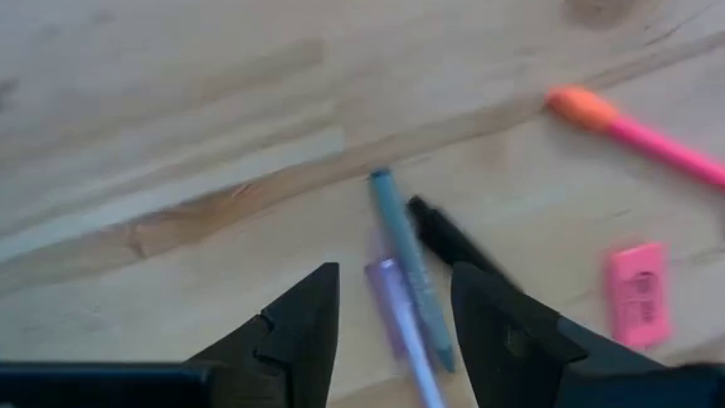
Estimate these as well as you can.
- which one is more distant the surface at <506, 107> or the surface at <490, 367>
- the surface at <506, 107>
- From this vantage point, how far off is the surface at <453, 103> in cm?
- 15.0cm
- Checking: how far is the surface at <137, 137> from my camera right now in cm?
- 13.8cm
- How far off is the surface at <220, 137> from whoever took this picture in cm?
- 14.2cm
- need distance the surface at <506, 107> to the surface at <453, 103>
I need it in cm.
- 2.1cm
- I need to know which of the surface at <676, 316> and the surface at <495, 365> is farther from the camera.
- the surface at <676, 316>
